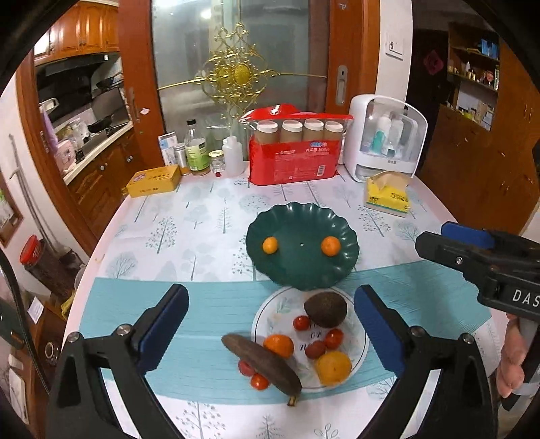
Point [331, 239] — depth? It's about 0.406 metres away.
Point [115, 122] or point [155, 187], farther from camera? point [115, 122]
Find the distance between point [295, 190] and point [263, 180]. 0.097 metres
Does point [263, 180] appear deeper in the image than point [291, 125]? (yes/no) Yes
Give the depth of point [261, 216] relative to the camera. Close to 0.479 metres.
